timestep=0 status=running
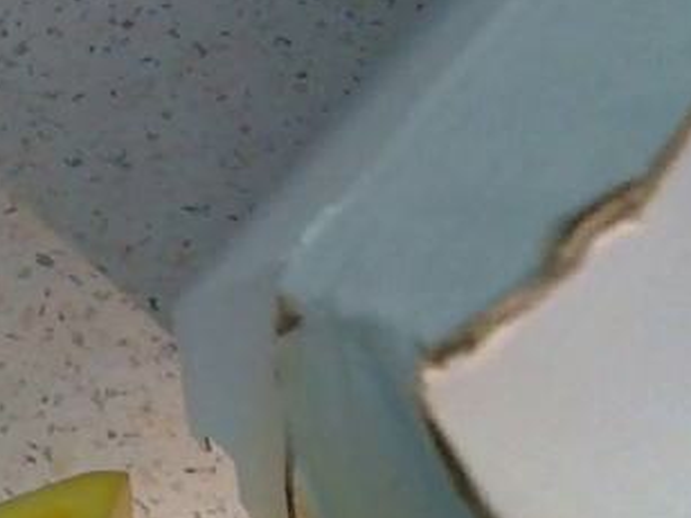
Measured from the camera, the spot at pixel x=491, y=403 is 8.7 in away.
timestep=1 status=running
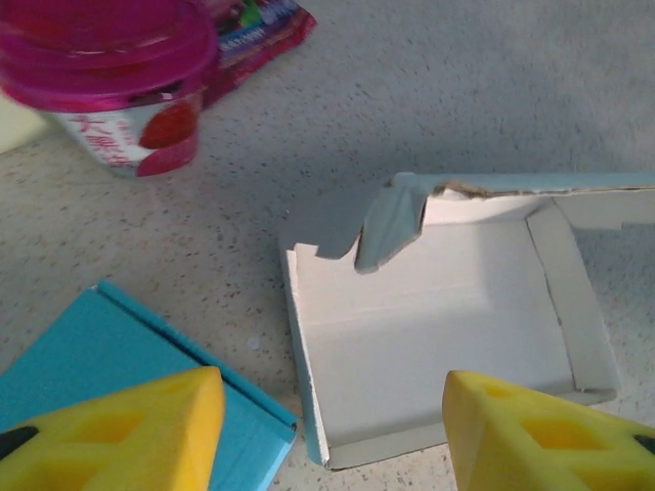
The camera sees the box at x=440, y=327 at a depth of 10.5 in.
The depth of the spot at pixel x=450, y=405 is 3.5 in.
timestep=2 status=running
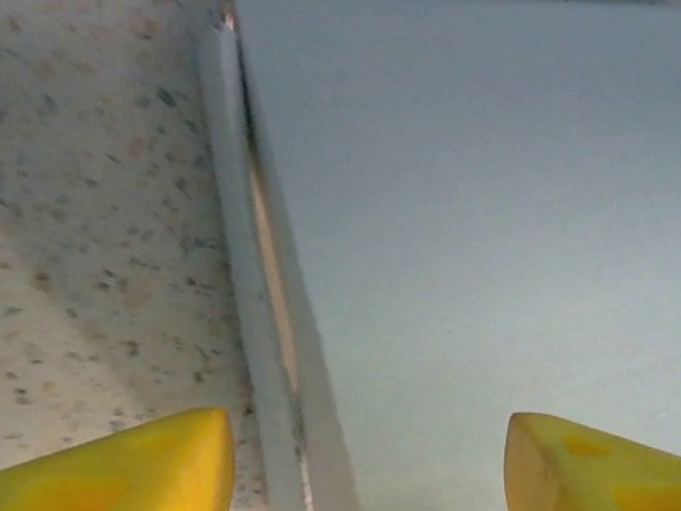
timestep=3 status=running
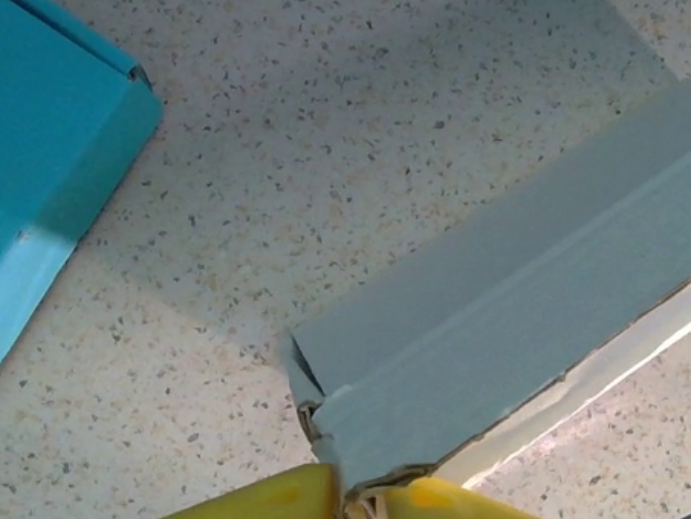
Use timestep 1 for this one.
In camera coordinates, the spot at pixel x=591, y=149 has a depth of 13.9 in.
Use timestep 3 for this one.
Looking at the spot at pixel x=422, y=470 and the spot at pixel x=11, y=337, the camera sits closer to the spot at pixel x=422, y=470.
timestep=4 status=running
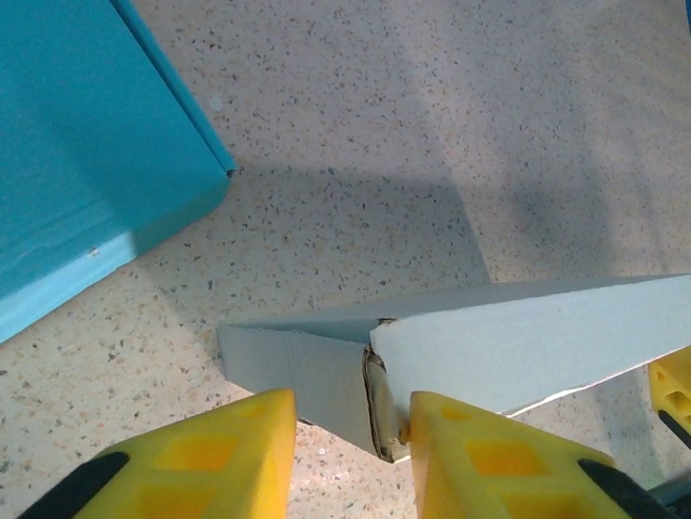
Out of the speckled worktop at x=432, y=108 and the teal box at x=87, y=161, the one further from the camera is the speckled worktop.
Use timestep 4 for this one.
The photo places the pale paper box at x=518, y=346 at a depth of 4.8 in.
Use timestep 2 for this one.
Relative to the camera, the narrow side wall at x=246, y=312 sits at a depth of 6.1 in.
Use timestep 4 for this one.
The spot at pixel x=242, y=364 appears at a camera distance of 7.0 in.
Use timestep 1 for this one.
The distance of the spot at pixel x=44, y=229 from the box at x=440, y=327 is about 10.1 in.
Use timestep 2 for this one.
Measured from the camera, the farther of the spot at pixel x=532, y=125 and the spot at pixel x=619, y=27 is the spot at pixel x=619, y=27.
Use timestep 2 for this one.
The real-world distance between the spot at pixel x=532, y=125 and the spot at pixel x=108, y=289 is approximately 4.3 in.
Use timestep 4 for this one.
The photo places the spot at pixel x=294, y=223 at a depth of 9.2 in.
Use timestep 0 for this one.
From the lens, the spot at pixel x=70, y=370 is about 8.2 in away.
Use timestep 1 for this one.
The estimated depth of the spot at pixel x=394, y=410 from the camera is 9.6 in.
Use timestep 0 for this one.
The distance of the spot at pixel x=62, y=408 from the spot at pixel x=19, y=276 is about 1.4 in.
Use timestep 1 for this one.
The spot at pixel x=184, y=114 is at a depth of 8.5 in.
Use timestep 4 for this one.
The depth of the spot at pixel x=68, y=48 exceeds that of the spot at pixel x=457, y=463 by 3.8 in.
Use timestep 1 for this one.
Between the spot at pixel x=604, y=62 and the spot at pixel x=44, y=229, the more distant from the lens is the spot at pixel x=604, y=62.
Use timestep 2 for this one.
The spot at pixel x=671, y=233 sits 6.0 in from the camera.
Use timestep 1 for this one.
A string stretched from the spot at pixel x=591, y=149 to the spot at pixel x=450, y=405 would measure 14.1 in.
